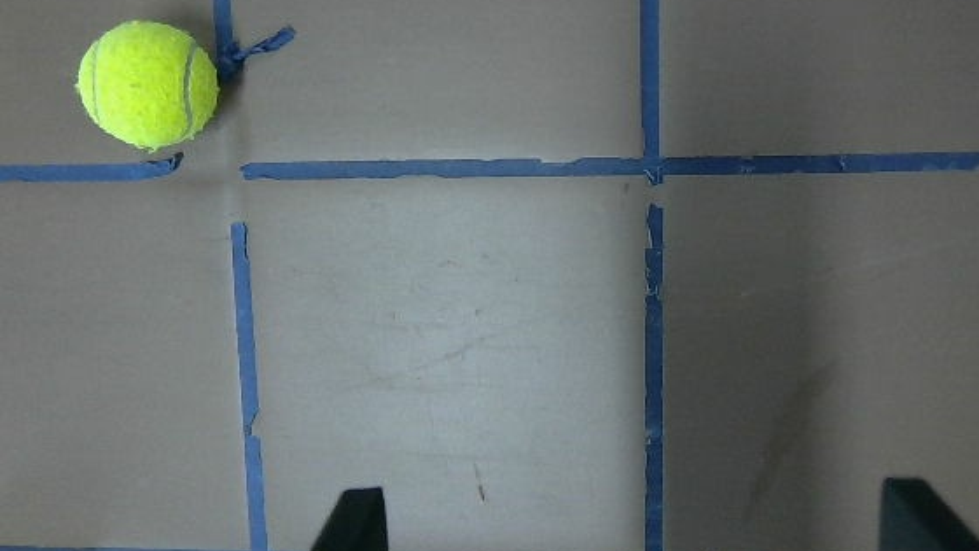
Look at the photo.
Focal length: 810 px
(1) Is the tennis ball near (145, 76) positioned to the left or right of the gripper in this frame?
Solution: Left.
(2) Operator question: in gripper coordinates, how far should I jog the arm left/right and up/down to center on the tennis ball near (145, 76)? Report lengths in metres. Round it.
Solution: Left: 0.22 m; up: 0.10 m.
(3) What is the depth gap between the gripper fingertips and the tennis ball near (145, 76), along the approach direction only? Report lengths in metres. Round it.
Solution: 0.26 m.
